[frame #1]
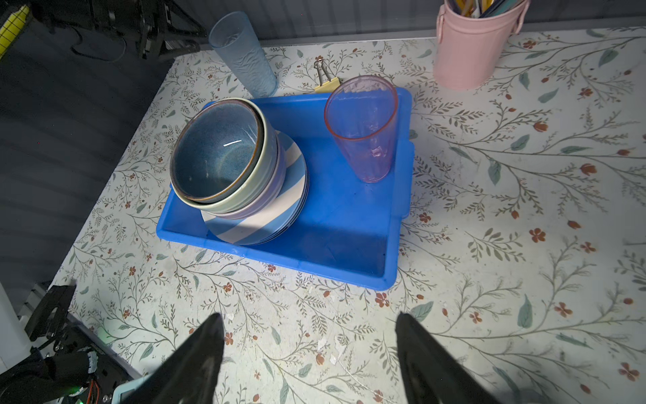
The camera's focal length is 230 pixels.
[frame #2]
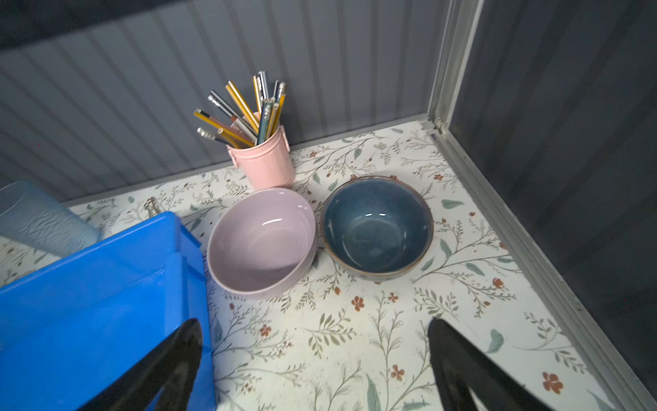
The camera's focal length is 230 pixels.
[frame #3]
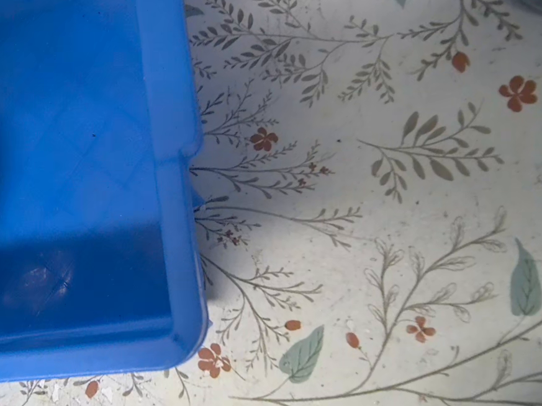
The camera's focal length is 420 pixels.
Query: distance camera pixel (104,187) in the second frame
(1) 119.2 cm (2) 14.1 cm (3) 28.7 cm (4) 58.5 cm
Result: (4) 58.5 cm
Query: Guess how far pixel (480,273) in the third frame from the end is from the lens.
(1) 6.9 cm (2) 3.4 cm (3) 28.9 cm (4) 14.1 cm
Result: (3) 28.9 cm
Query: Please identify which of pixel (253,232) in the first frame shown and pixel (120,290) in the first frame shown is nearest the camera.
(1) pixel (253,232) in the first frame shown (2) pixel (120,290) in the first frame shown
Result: (1) pixel (253,232) in the first frame shown
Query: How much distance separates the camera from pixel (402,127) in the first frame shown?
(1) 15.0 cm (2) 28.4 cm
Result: (2) 28.4 cm
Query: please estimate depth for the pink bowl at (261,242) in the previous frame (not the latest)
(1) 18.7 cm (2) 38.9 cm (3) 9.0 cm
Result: (2) 38.9 cm
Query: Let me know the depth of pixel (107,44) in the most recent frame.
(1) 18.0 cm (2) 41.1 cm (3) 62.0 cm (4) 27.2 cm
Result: (4) 27.2 cm
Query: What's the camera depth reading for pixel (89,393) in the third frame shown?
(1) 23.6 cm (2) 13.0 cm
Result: (1) 23.6 cm
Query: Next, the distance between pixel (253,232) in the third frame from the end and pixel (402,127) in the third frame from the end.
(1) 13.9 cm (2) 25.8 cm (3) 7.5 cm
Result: (2) 25.8 cm
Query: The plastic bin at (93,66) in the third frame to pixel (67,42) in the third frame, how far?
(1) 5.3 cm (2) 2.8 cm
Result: (2) 2.8 cm
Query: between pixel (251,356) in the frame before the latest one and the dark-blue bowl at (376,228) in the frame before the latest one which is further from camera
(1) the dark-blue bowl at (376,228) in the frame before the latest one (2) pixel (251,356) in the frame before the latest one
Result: (1) the dark-blue bowl at (376,228) in the frame before the latest one
